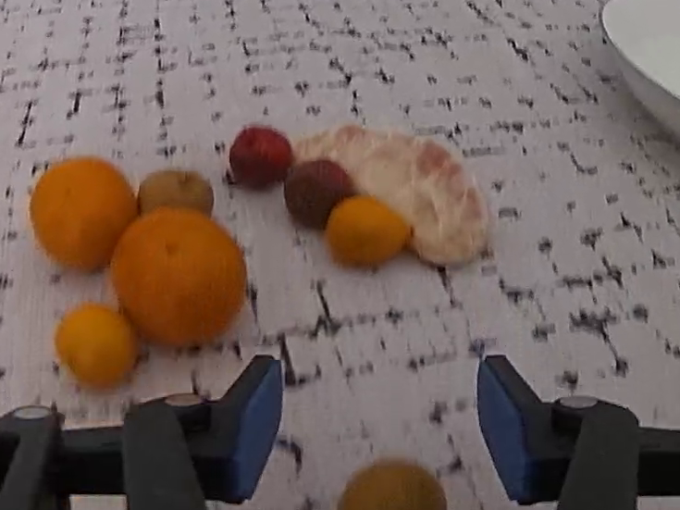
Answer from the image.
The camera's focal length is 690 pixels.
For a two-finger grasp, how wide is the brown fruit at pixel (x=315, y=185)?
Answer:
0.026 m
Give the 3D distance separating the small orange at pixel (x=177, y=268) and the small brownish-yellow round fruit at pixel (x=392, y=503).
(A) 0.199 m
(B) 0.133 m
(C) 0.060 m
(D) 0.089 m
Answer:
D
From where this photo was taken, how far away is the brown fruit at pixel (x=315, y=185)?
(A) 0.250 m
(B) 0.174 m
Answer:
A
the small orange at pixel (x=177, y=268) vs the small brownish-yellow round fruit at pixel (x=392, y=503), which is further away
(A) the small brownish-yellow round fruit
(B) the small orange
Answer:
B
